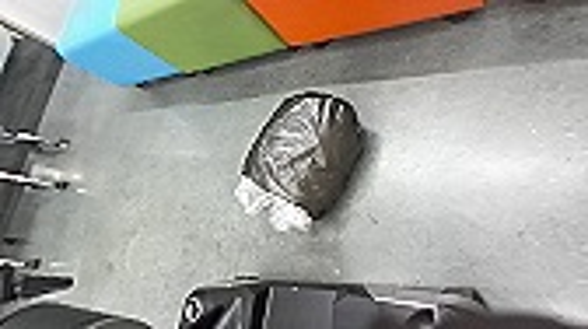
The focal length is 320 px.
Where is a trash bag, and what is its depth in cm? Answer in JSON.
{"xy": [306, 152], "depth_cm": 83.3}
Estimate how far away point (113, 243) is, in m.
1.551
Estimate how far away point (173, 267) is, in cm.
125.8
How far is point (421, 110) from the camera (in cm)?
88.5
